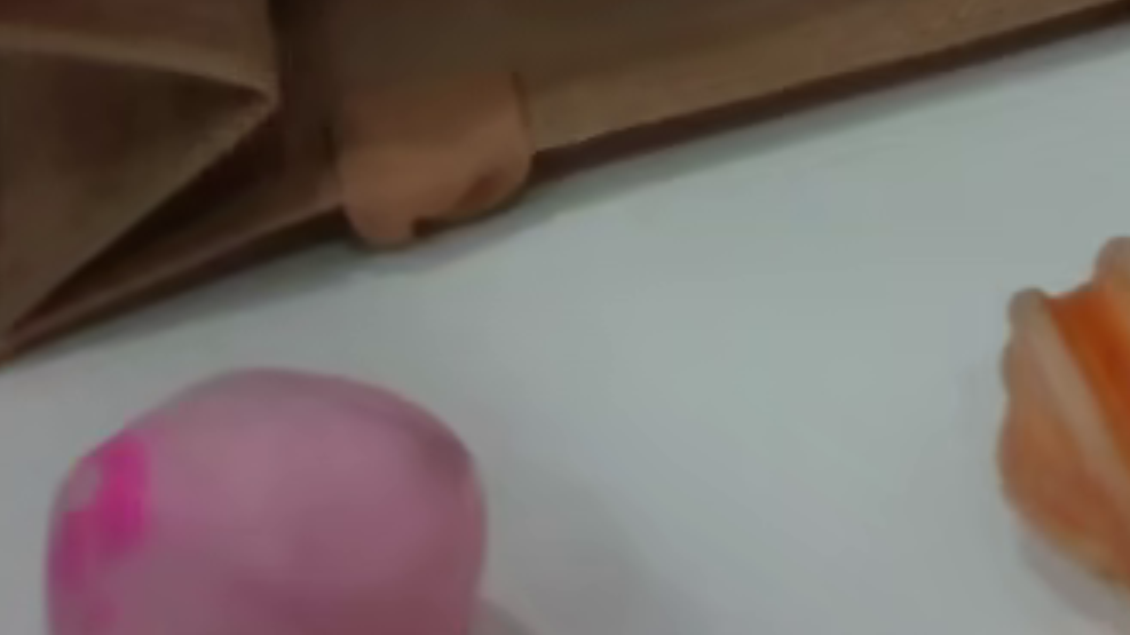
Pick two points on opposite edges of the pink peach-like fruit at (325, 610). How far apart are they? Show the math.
True size: about 5.3 cm
Edge pixels: (49, 610), (475, 610)
Size in pixels = 475 - 49 = 426 px
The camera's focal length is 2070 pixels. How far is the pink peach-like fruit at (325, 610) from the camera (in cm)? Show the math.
Depth = focal length * true size / size in pixels = 2070 * 5.3 / 426 = 25.8 cm
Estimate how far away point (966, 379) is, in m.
0.31
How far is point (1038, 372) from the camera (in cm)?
27.1
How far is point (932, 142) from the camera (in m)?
0.36
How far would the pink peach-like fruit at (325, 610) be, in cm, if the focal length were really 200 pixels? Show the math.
Depth = focal length * true size / size in pixels = 200 * 5.3 / 426 = 2.5 cm
